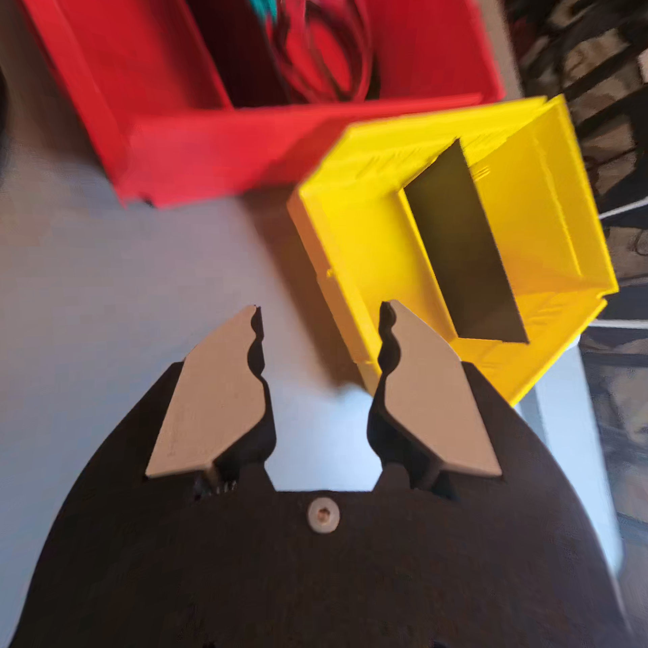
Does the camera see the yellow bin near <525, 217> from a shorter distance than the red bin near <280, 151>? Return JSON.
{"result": false}
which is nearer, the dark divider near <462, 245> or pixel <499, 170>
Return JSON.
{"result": "dark divider near <462, 245>"}
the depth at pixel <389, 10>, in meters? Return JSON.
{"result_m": 0.259}
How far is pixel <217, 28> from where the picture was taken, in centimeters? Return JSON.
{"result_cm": 19.6}
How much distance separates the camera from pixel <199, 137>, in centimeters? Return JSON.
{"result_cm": 13.0}
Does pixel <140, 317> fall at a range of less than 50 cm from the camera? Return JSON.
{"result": true}
